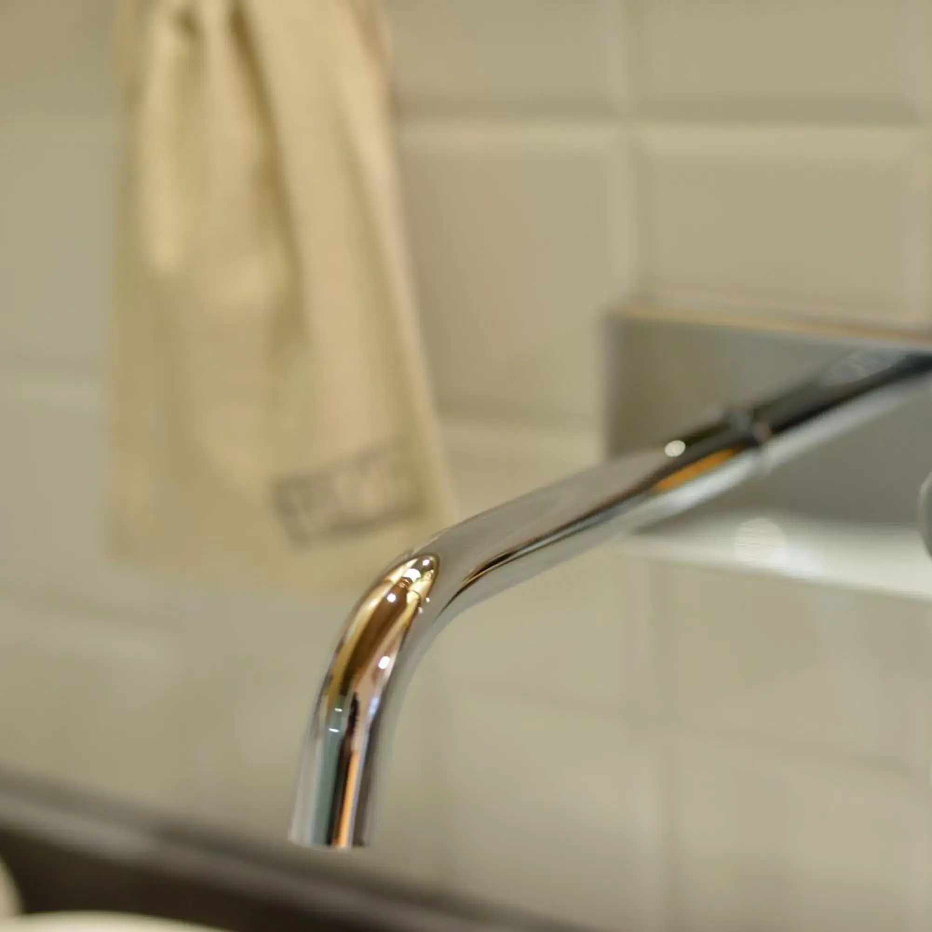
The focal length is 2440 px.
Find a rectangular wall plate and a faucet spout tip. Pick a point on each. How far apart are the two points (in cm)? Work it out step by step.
Rectangular wall plate: pixel (926, 430), depth ≈ 70.0 cm
Faucet spout tip: pixel (359, 710), depth ≈ 55.9 cm
Offset across the image ≈ 15.8 cm
Depth offset = 70.0 − 55.9 = 14.1 cm
Total distance = √(offset across the image² + depth offset²) = √(15.8² + 14.1²) = 21.2 cm
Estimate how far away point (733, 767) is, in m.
0.77
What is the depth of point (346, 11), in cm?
74.6
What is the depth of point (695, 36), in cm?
71.2
